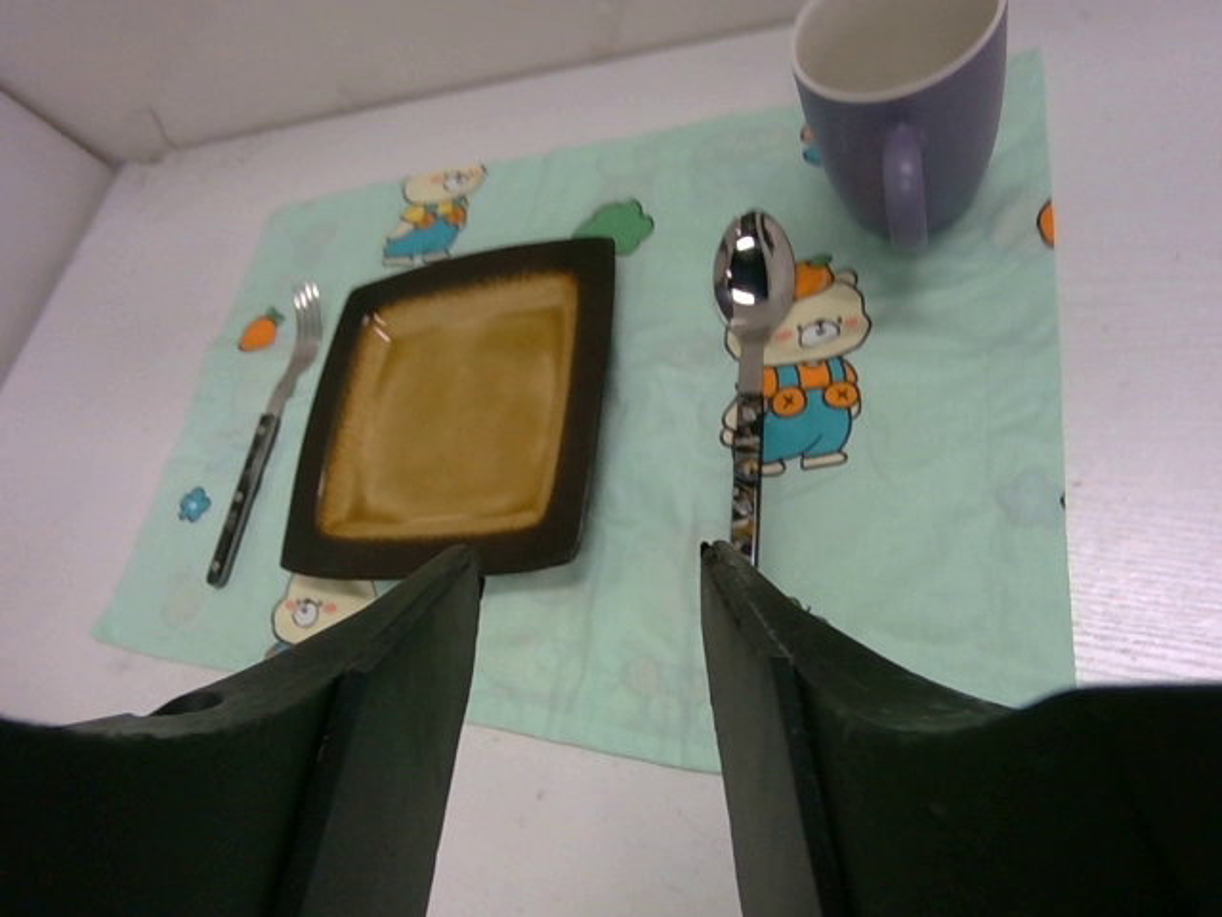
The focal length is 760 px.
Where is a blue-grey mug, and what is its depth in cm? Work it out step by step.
Position in the image: (913, 151)
Edge pixels: (808, 125), (997, 125)
Span in the image = 997 - 808 = 189 px
True span ≈ 7.7 cm
Distance from the camera = focal length × true span / span in the image = 760 × 7.7 / 189 = 31.0 cm
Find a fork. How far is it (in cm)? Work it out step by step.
Position in the image: (308, 306)
Edge pixels: (224, 583), (316, 287)
Span in the image = √((316 - 224)² + (583 - 287)²) = 310 px
True span ≈ 21.8 cm
Distance from the camera = focal length × true span / span in the image = 760 × 21.8 / 310 = 53.4 cm
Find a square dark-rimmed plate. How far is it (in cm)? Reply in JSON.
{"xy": [451, 430], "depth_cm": 43.2}
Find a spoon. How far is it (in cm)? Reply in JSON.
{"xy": [753, 266], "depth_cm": 37.2}
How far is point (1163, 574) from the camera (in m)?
0.271
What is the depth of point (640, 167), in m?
0.460
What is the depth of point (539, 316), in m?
0.438
